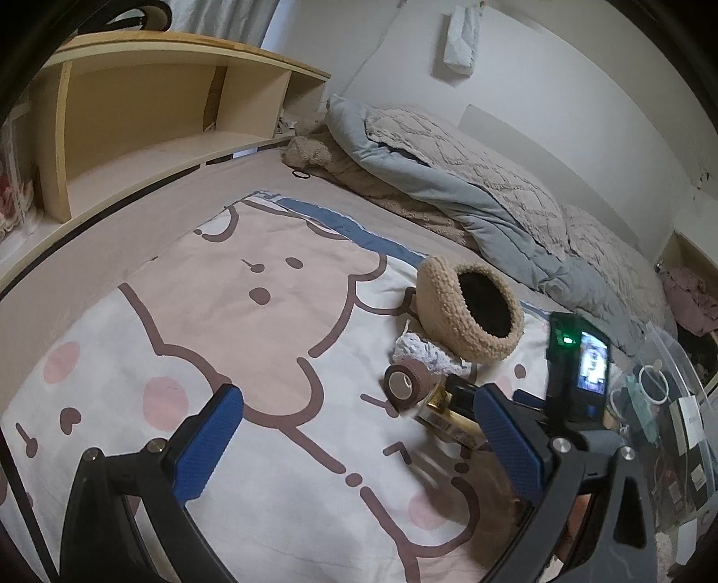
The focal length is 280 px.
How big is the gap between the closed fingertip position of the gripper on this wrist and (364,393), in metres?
0.138

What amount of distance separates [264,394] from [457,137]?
825mm

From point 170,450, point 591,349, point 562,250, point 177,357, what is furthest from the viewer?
point 562,250

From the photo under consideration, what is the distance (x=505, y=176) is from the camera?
0.630 m

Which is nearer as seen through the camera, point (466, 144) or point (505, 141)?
point (466, 144)

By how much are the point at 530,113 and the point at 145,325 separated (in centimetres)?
130.5

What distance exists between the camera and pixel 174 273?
0.249 meters

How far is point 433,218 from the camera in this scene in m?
0.663

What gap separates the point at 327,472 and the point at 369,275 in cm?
27.1

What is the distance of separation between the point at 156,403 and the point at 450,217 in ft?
2.310

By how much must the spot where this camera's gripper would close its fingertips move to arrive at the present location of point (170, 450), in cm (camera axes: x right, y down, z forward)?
(-5.6, 0.9, -6.9)

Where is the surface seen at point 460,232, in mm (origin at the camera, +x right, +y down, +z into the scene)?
(270, -195, 660)

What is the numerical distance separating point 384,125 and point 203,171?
1.504 feet

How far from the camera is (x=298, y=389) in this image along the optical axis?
23.6 centimetres

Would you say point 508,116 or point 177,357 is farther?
point 508,116

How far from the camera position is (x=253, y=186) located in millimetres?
496

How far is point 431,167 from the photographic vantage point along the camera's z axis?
609mm

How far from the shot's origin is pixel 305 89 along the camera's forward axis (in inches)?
33.40

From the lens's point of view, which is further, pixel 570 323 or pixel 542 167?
pixel 542 167

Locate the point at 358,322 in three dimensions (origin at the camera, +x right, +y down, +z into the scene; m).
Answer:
(0.002, 0.018, 0.332)

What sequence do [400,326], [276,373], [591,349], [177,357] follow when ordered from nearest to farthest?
[591,349], [177,357], [276,373], [400,326]

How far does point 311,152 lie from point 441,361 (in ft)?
1.955

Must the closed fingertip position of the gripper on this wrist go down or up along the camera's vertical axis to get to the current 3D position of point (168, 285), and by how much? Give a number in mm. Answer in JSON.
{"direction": "up", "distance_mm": 58}

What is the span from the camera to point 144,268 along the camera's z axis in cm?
23.3

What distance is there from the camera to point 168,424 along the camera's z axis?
155mm

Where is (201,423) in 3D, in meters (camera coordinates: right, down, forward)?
(-0.053, 0.039, 0.077)

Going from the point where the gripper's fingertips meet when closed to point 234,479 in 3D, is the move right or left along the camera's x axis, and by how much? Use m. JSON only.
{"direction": "left", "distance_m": 0.086}
